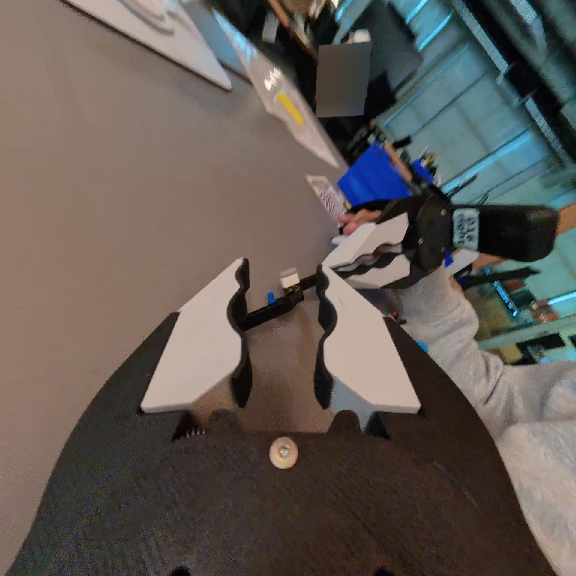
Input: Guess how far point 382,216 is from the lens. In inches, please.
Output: 9 in
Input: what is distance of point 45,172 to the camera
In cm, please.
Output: 13 cm
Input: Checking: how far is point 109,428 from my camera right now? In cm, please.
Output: 6 cm
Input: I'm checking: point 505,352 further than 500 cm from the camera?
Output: no
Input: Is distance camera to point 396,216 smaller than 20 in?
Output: yes
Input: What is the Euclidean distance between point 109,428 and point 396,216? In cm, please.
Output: 24 cm
